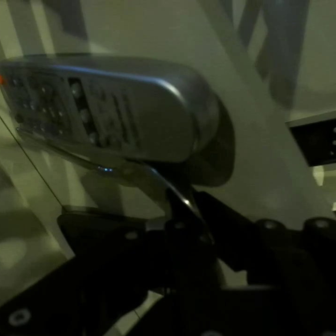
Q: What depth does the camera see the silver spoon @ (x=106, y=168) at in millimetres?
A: 212
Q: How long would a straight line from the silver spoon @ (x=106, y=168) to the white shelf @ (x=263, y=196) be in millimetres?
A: 100
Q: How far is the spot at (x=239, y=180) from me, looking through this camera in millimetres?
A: 156
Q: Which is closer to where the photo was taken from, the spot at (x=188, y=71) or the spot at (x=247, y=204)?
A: spot at (x=188, y=71)
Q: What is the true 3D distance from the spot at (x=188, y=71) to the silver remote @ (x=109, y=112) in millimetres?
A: 37
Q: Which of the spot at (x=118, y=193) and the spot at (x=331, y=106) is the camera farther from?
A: spot at (x=331, y=106)
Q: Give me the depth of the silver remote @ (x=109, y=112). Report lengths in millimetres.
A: 144
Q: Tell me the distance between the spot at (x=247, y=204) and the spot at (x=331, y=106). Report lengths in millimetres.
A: 331
